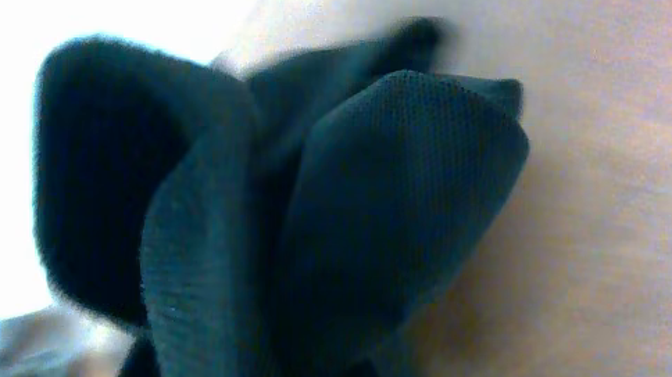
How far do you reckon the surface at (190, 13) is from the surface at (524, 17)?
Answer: 21.3 cm
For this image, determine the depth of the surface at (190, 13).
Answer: 30.0 cm
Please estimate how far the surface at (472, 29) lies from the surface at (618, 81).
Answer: 6.2 cm
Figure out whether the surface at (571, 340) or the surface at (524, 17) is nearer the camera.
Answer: the surface at (571, 340)
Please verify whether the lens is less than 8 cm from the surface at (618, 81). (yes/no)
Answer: no
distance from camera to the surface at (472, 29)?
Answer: 20.1 cm
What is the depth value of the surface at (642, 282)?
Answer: 14.8 cm
